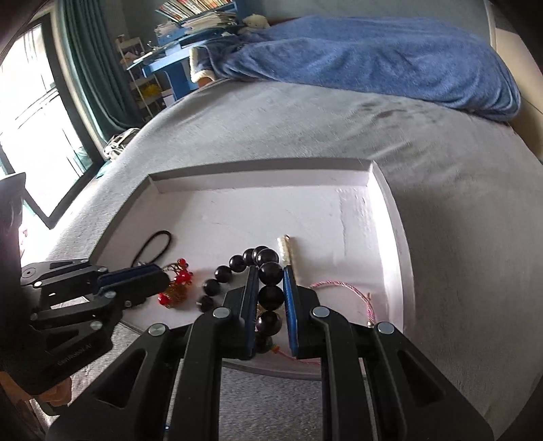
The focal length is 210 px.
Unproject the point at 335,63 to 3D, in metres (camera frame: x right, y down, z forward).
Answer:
(0.231, -0.552, 0.542)

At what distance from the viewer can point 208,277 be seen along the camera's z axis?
0.175m

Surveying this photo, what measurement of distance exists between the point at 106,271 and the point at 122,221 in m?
0.121

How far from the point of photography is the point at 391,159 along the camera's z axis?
25.0 centimetres

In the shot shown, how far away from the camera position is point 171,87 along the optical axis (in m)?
1.341

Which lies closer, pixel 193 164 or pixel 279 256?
pixel 279 256

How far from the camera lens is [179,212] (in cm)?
24.2

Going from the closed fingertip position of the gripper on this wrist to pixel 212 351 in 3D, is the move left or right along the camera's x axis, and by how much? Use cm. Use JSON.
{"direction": "left", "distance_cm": 2.0}

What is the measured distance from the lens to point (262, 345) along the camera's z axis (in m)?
0.103

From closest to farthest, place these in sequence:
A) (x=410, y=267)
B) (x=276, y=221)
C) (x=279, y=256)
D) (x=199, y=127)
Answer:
(x=410, y=267) → (x=279, y=256) → (x=276, y=221) → (x=199, y=127)

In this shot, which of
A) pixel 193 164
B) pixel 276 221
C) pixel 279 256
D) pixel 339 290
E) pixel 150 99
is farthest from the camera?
pixel 150 99

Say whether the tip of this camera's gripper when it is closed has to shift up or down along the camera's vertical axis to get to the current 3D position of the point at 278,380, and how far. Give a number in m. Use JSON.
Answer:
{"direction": "down", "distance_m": 0.070}

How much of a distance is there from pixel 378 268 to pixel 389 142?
0.231 m

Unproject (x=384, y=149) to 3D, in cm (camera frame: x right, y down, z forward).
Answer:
(17.5, -11.1, 26.8)

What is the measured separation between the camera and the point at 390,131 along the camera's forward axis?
0.299 metres

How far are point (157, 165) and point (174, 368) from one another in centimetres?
37.5

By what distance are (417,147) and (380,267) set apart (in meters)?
0.248

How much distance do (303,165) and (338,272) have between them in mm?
115

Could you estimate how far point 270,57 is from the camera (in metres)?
0.624

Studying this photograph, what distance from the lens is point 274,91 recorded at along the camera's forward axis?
0.565 m

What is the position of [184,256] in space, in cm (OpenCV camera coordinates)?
(-8.5, 3.5, 19.6)

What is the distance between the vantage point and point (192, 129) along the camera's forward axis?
433mm

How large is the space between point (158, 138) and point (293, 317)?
20.19 inches

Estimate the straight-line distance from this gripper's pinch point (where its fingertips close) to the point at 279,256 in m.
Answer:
0.048

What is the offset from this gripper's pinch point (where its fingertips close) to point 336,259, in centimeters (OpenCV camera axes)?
(5.5, -0.6, 3.6)

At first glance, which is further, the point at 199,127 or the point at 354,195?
the point at 199,127

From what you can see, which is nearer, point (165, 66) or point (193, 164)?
point (193, 164)
